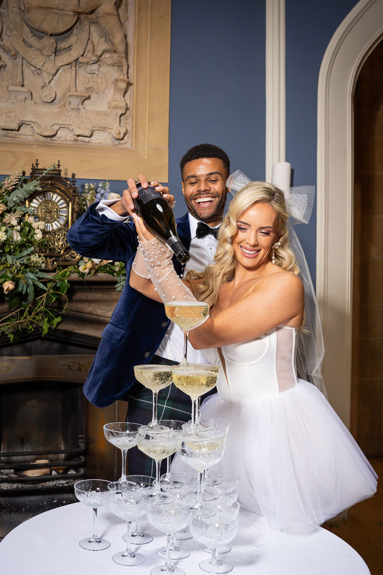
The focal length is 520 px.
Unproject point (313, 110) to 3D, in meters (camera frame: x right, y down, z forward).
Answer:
(0.83, -1.21, 3.54)

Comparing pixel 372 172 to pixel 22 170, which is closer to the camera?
pixel 22 170

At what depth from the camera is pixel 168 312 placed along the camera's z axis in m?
1.17

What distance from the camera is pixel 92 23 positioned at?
3297mm

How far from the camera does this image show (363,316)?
4996 millimetres

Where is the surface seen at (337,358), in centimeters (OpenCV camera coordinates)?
(100, 48, 355)

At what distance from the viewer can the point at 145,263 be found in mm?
1385

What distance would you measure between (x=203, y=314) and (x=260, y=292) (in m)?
0.49

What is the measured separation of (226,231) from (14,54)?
2246 millimetres

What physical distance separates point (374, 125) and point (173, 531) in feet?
15.8

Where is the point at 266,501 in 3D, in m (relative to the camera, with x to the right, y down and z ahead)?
(0.20, 0.57, 1.39)

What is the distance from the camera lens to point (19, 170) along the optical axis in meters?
2.97

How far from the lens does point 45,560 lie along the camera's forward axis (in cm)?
112

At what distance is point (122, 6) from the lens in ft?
10.9

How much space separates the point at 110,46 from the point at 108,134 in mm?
563

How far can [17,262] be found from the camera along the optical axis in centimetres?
286

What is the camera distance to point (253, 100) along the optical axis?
11.5 ft

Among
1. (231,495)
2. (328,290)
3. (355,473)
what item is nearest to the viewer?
(231,495)

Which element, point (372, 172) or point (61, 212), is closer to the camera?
point (61, 212)

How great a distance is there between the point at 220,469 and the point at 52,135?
2.45m

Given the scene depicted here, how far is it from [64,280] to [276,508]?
1.96 meters

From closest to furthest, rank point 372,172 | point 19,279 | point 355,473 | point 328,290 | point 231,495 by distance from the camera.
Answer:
1. point 231,495
2. point 355,473
3. point 19,279
4. point 328,290
5. point 372,172
